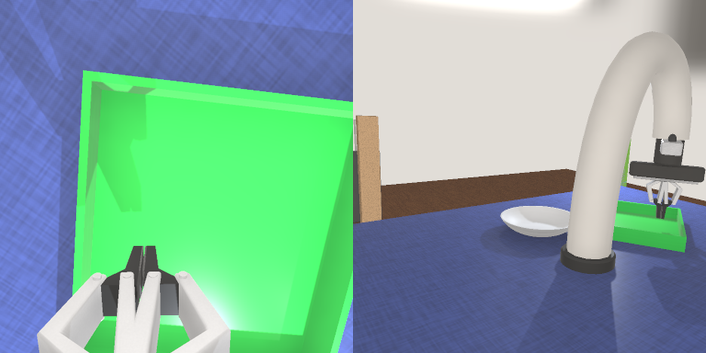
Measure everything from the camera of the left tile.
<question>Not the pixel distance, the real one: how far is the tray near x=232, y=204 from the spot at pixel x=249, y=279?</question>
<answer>6.4 centimeters</answer>
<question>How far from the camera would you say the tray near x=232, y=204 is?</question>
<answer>18.0 centimeters</answer>
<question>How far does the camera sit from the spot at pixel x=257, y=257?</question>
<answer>18.9 centimeters</answer>
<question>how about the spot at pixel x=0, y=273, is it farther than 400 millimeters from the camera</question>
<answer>no</answer>
